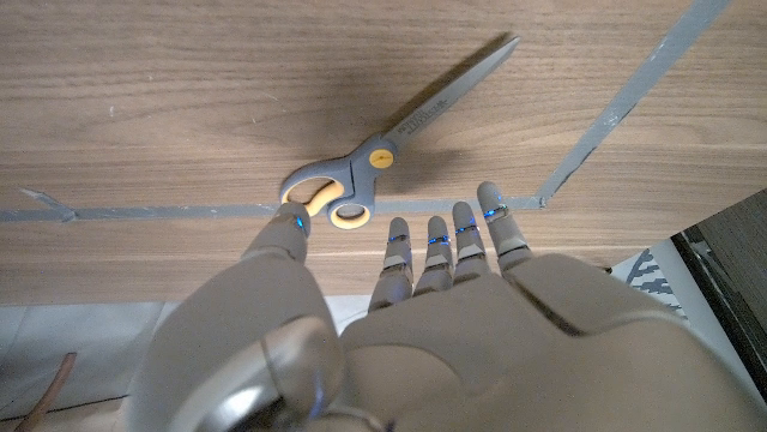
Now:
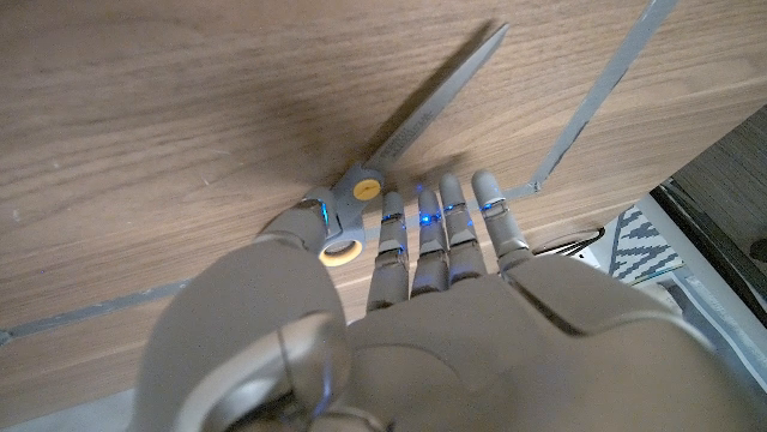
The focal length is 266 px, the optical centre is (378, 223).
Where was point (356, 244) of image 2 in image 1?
[365, 212]
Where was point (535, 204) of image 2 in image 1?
[539, 221]
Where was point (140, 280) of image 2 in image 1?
[183, 195]
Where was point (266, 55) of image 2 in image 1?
[321, 24]
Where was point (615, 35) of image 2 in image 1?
[623, 69]
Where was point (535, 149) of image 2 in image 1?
[541, 163]
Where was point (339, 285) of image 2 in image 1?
[346, 252]
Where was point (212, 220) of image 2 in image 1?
[251, 156]
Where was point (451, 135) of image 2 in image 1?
[463, 129]
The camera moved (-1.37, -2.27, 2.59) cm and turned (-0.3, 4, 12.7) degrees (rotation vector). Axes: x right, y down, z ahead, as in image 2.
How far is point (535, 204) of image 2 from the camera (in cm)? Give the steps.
Match in image 1: (539, 221)
Lens distortion: small
With the camera's turn undone = (539, 221) rotated by (0.3, -4, -12.7) degrees = (511, 188)
Disparity in x = 511 - 535 = -24 px
Pixels from centre = 511 - 378 = 133 px
Depth = (focal length × move right - pixels from centre × move ahead) / disparity = (266 × (-1.37) - 133 × 2.59) / (-24) = (-364.42 - 344.47) / (-24) = -708.89 / (-24) = 29.5 cm
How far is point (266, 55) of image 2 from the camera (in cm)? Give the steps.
Match in image 1: (321, 24)
Lens distortion: small, but non-square pixels can throw off triangulation
Estimated depth ≈ 10.7 cm
